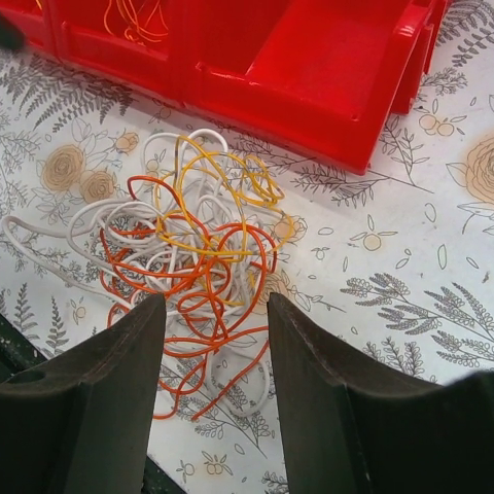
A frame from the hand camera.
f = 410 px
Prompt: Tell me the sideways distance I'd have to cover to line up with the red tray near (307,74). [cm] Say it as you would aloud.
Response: six centimetres right

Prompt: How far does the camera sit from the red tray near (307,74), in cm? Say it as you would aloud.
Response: twenty-six centimetres

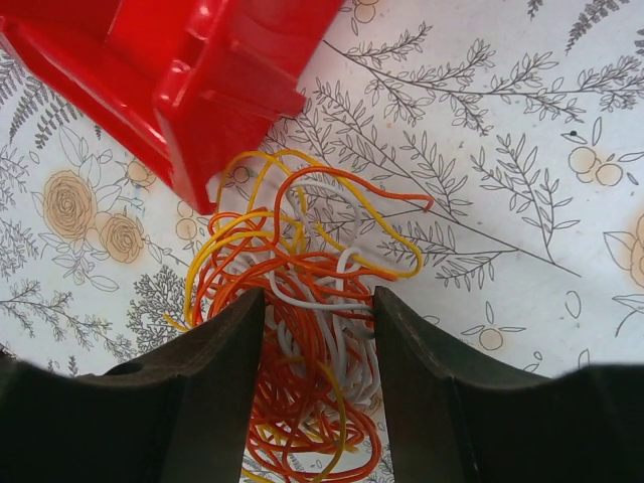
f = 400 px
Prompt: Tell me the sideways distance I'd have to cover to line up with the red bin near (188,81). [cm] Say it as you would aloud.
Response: three centimetres left

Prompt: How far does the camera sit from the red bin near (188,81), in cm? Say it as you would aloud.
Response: ten centimetres

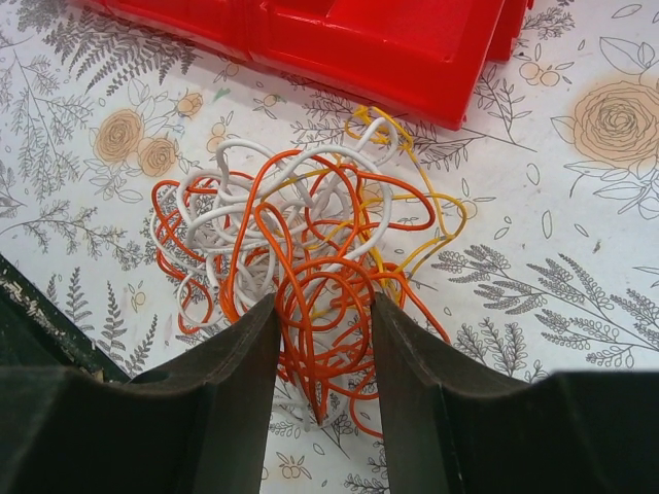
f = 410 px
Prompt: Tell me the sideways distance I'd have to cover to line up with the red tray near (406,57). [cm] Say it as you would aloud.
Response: three centimetres right

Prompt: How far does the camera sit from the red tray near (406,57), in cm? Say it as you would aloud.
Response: seventeen centimetres

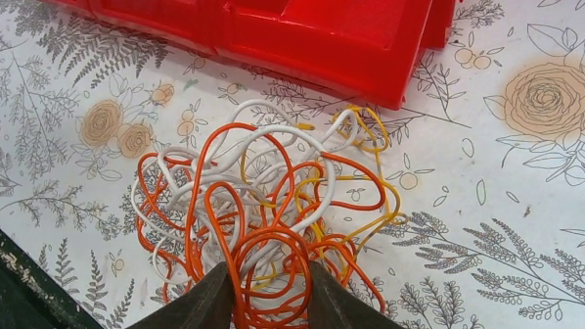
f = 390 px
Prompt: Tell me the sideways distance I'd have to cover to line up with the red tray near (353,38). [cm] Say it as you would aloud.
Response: four centimetres right

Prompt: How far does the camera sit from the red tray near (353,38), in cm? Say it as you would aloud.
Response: eighteen centimetres

